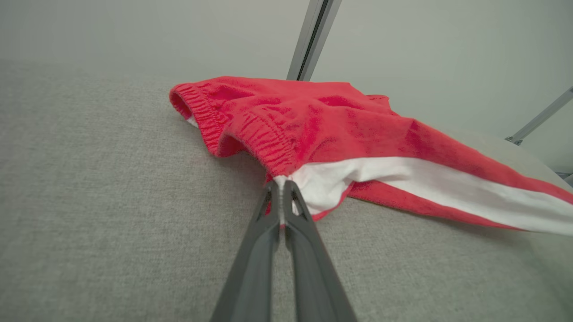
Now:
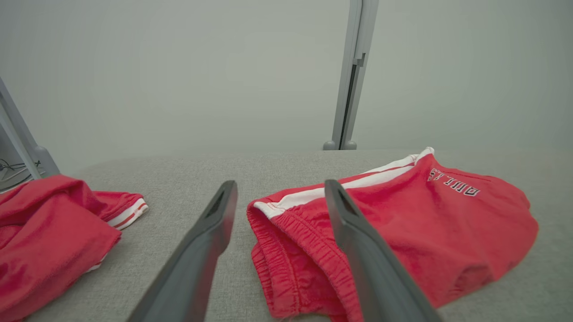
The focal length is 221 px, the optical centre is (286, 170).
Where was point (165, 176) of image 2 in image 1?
out of view
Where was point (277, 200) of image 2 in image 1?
moved
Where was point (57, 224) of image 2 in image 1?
out of view
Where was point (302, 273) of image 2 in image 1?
moved
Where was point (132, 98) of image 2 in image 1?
out of view
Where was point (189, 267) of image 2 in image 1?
on the gripper
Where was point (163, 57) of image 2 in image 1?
out of view
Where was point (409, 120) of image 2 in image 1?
[375, 74]
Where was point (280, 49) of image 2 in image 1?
out of view
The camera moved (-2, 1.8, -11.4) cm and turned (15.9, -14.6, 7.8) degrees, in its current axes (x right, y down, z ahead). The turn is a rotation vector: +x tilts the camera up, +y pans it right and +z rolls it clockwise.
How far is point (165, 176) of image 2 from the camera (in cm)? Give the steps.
In image 1: out of view, so can't triangulate
Depth by eye ≈ 32.6 cm
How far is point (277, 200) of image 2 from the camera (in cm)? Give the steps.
In image 1: it moved, so can't triangulate
Depth by eye ≈ 19.9 cm
